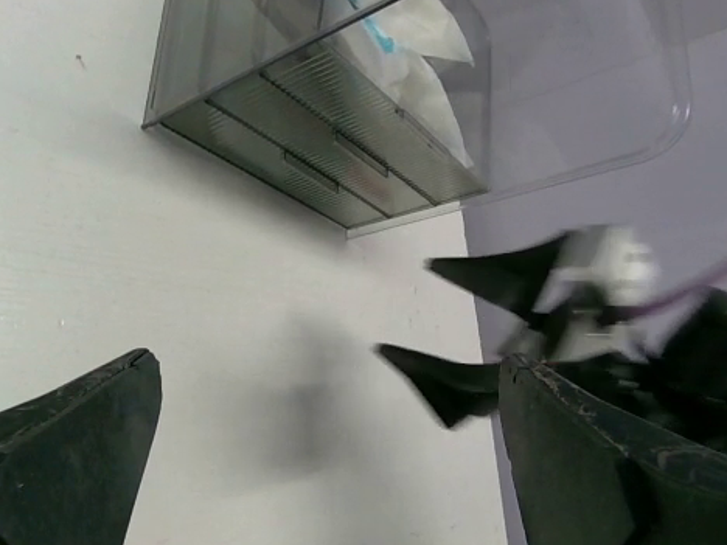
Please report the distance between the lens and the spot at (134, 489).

It's about 13.0 centimetres away.

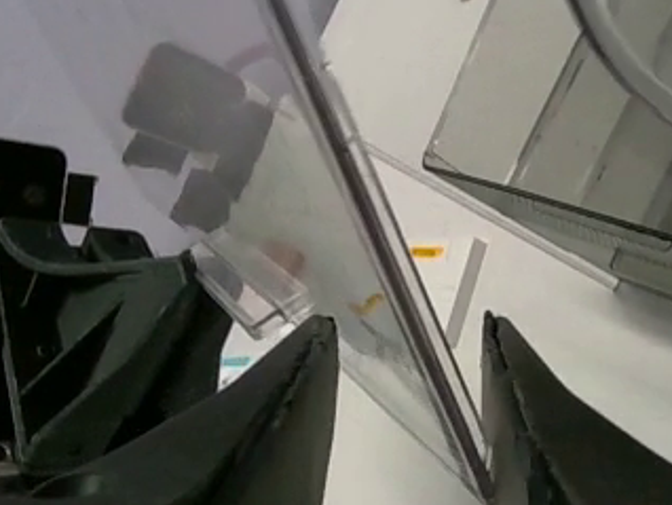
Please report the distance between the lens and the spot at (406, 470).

It's about 55.7 centimetres away.

